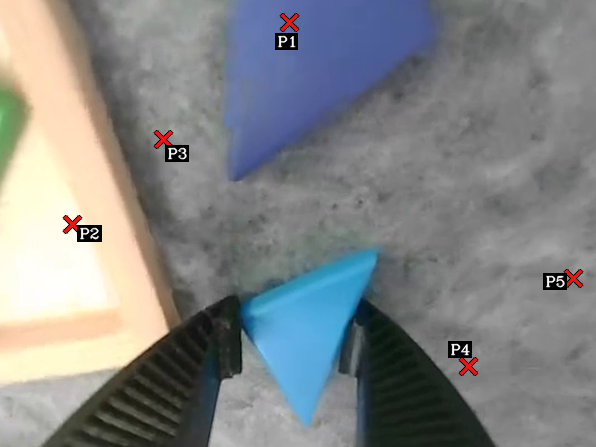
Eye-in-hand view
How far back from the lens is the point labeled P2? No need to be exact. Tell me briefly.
Roughly 11 cm.
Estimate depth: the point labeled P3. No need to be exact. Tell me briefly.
It's about 10 cm away.
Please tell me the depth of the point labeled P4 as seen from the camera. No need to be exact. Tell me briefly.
13 cm from the camera.
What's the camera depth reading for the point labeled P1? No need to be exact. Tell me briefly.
It's 9 cm away.
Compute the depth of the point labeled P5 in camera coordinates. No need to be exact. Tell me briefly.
12 cm or so.
